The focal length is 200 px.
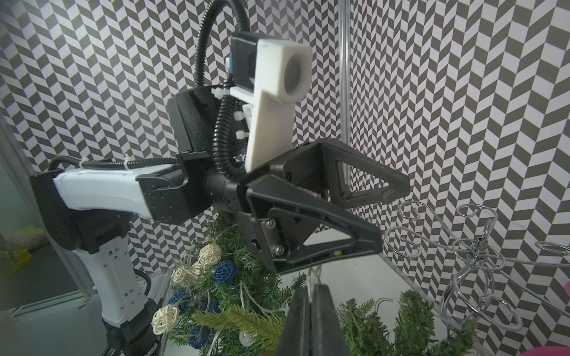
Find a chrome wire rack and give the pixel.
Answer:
(475, 249)

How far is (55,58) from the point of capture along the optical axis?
20.26 inches

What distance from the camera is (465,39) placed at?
37.4 cm

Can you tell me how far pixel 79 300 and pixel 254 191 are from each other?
37.88 inches

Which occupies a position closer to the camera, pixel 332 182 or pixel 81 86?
pixel 332 182

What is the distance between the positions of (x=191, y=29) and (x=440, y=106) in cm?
67.5

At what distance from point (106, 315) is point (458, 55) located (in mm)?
902

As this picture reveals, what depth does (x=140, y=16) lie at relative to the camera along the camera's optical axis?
0.53 m

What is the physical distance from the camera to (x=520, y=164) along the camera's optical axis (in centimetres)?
33.1

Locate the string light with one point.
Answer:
[315, 275]

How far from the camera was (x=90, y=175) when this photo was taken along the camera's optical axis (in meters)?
0.27

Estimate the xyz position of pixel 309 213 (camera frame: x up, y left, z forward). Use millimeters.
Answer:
(-17, -11, 118)

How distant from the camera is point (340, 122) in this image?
82.7 cm

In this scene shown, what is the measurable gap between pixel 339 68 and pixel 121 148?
78.3 centimetres

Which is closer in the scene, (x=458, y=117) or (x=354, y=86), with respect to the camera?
(x=458, y=117)

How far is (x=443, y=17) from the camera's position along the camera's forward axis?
40.3 cm

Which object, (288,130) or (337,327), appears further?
(288,130)

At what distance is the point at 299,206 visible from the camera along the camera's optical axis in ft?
0.38

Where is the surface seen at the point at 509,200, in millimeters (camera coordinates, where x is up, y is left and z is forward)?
(-31, -387, 352)
